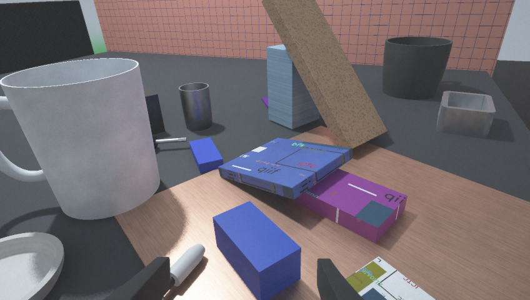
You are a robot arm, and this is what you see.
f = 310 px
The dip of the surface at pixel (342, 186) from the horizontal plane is 0 degrees.
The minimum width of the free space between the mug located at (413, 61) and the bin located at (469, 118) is 0.058 metres.
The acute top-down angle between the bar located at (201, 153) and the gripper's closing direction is 68 degrees.
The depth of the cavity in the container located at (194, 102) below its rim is 0.053 metres.
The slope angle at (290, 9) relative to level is 49 degrees.
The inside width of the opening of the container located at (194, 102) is 0.037 metres.
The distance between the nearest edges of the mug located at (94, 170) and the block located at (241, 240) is 0.092 metres.
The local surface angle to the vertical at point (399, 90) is 7 degrees.
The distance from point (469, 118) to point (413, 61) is 0.145 metres.
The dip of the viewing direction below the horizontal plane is 28 degrees.
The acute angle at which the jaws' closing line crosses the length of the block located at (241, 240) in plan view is 55 degrees.
